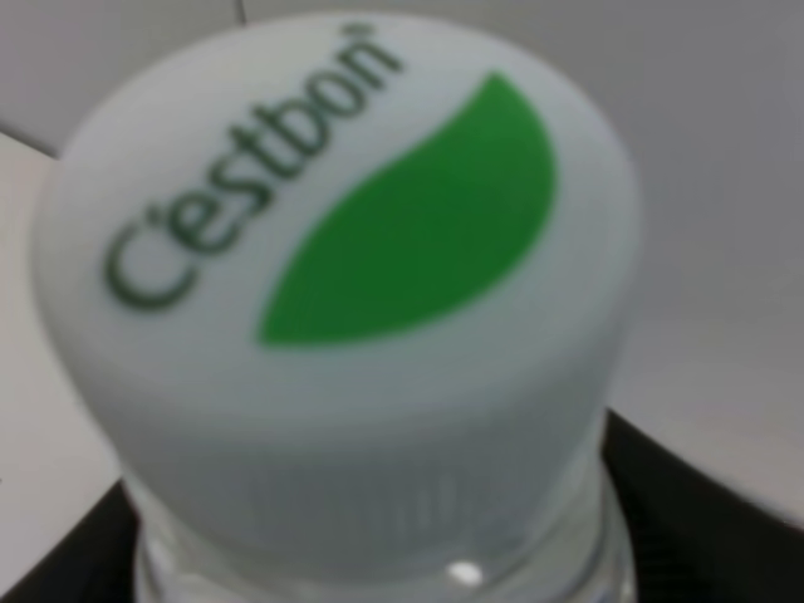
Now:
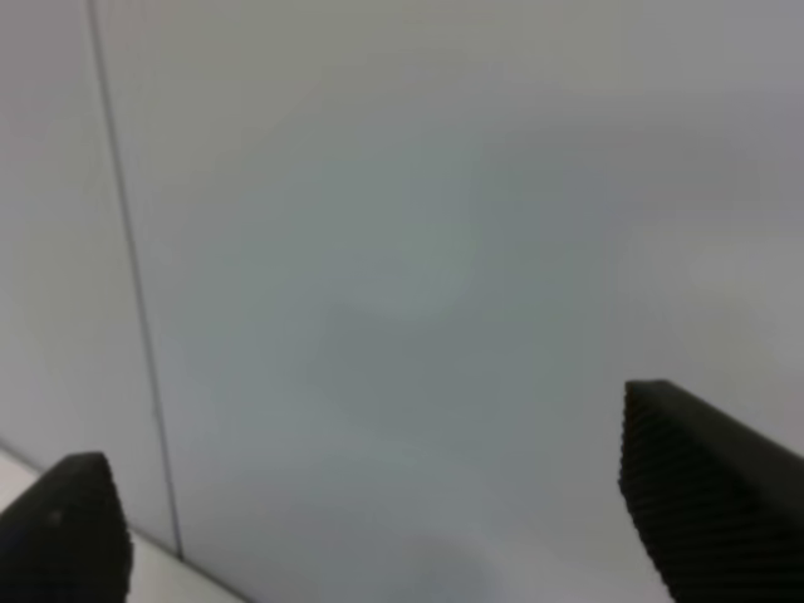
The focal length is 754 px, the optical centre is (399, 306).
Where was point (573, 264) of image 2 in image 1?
out of view
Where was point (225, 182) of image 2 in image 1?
out of view
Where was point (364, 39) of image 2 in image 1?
out of view
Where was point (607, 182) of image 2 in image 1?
out of view
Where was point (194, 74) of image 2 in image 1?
out of view
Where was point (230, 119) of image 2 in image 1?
out of view
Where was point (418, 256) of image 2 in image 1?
out of view
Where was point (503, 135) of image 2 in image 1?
out of view
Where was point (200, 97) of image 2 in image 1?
out of view
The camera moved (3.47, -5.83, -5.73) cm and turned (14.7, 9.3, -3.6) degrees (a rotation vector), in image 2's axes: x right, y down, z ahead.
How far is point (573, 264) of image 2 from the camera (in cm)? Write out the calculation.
In image 1: out of view, so can't triangulate
Estimated depth ~ 21.9 cm
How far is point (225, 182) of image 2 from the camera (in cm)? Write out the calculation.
In image 1: out of view, so can't triangulate
Estimated depth ~ 28.7 cm
